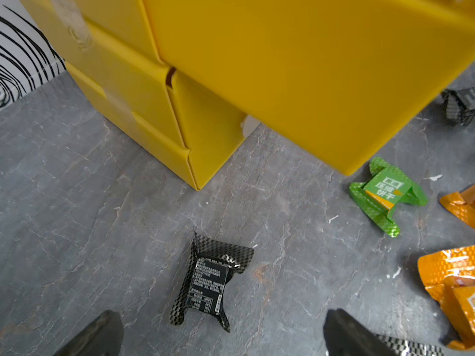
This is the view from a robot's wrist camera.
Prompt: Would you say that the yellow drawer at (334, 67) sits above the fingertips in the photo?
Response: Yes.

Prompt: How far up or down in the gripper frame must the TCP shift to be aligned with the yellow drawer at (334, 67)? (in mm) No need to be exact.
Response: 90 mm up.

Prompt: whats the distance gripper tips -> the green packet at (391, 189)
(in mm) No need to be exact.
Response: 232 mm.

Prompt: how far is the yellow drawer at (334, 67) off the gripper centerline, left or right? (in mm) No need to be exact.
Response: 34 mm to the right.

